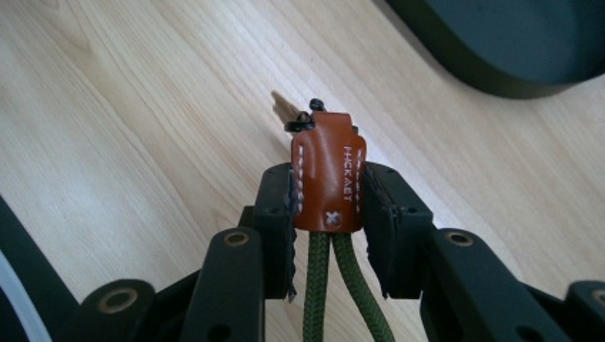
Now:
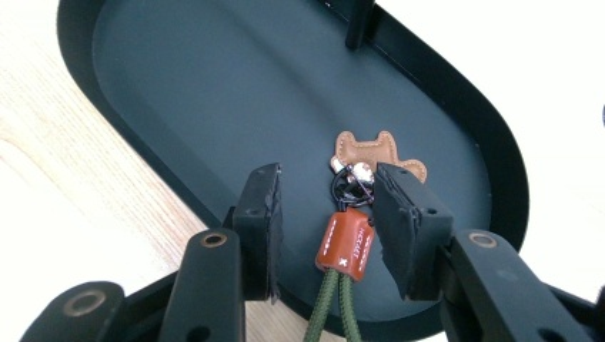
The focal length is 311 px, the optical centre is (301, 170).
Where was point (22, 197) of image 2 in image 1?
out of view
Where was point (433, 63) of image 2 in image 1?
out of view
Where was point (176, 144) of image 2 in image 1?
out of view
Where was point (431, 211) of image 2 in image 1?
on the gripper
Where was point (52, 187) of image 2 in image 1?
out of view
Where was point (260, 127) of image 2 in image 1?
out of view
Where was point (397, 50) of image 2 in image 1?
out of view
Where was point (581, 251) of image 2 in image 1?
out of view
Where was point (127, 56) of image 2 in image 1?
out of view
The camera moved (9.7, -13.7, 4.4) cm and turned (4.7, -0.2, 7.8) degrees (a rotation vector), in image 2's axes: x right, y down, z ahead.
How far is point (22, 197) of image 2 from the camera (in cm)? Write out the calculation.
In image 1: out of view, so can't triangulate
Depth by eye ≈ 18.7 cm
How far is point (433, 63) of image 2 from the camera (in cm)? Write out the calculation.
In image 1: out of view, so can't triangulate
Depth by eye ≈ 17.8 cm
